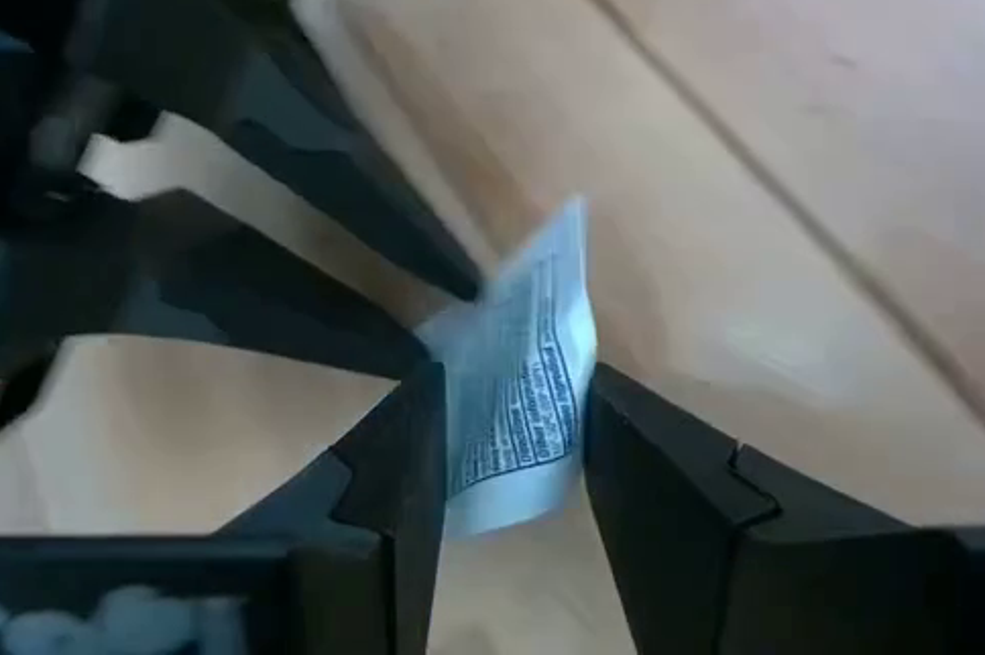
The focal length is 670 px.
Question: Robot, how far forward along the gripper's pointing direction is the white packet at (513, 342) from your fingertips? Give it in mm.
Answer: 9 mm ahead.

